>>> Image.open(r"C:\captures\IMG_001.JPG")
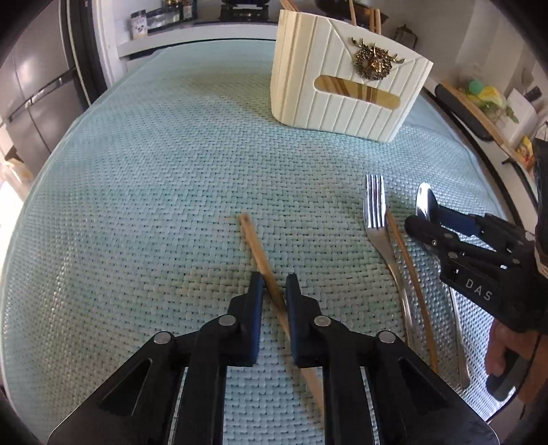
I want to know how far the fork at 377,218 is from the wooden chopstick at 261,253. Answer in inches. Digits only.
3.8
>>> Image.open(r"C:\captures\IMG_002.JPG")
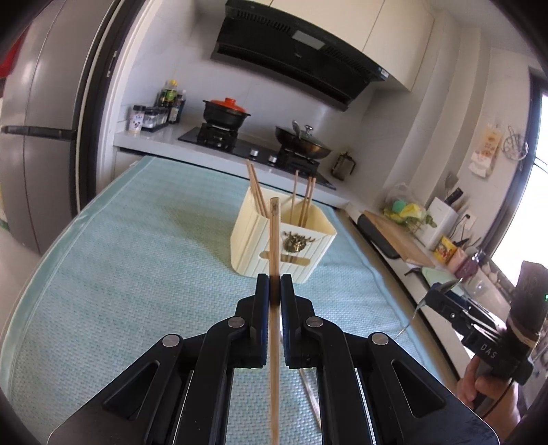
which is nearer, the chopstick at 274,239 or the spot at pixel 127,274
chopstick at 274,239
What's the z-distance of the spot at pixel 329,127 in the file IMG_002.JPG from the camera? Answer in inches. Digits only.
50.2
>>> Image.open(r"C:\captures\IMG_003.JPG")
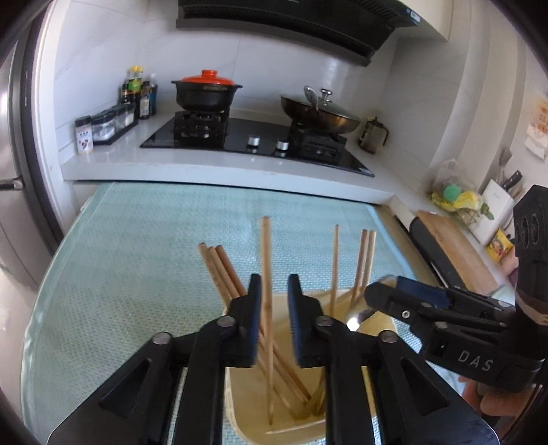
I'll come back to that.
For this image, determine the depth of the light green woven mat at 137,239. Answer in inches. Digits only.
13.0
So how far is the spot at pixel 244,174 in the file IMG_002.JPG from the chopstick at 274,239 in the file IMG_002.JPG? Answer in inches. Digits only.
26.5
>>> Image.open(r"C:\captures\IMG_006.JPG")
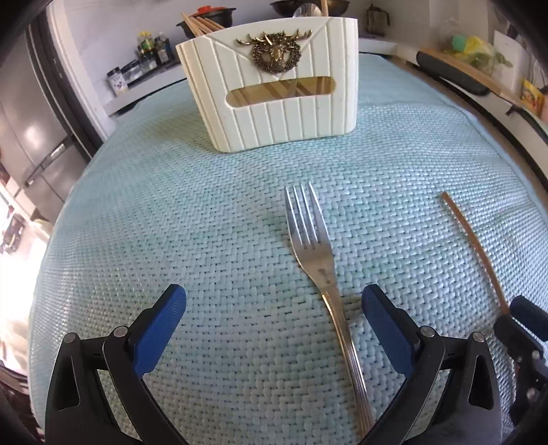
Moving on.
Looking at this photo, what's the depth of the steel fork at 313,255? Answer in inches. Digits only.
5.1
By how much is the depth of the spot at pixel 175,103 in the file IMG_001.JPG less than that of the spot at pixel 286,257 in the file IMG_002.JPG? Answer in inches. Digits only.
5.6
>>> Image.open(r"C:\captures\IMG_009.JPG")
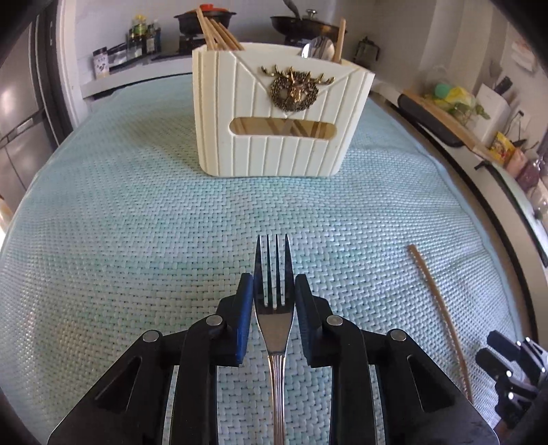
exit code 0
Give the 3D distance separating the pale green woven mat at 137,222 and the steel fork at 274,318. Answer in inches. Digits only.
5.8
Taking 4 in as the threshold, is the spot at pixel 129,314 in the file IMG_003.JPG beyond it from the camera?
Yes.
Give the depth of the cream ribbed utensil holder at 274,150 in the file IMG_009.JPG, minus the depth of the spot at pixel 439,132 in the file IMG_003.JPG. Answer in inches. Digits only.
-15.3
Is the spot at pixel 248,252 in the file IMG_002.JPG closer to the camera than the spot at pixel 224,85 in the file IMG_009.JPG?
No.
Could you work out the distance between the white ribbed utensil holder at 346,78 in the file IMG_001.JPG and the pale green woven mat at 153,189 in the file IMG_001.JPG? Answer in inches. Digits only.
7.8
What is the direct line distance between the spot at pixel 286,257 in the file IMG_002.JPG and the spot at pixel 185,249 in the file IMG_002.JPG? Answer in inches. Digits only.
7.3
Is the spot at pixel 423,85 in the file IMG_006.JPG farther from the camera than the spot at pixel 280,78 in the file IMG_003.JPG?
No.
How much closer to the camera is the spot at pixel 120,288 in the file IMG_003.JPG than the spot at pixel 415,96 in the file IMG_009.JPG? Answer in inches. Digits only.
7.1
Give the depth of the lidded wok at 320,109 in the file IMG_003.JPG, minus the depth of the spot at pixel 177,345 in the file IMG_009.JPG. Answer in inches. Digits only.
19.8
